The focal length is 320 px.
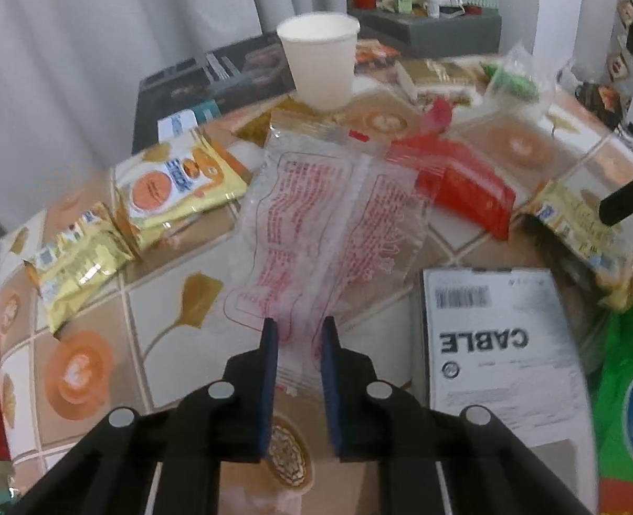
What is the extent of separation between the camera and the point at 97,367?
16.8 cm

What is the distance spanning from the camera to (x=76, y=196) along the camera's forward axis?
0.29 m

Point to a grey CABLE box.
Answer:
[498,350]

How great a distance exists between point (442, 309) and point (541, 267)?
9.6cm

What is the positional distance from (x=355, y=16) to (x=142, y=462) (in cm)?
117.8

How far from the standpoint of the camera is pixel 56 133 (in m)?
0.65

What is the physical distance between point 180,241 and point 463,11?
1166mm

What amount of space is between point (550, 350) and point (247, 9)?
94.9 cm

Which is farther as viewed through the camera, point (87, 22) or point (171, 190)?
point (87, 22)

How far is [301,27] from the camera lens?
0.25 m

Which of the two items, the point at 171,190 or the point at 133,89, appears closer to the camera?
the point at 171,190

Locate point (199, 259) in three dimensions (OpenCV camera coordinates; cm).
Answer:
(-8.1, 0.2, 21.3)

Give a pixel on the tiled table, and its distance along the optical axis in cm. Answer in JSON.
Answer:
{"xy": [168, 298], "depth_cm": 19.7}

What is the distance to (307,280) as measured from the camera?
0.422 ft

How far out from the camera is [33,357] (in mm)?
170

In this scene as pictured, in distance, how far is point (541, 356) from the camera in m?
0.13

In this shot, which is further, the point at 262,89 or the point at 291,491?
the point at 262,89

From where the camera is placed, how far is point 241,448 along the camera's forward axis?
2.42 inches

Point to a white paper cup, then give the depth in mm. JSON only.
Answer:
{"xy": [320, 56], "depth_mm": 239}

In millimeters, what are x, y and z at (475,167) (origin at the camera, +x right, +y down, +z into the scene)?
(114, -63, 204)
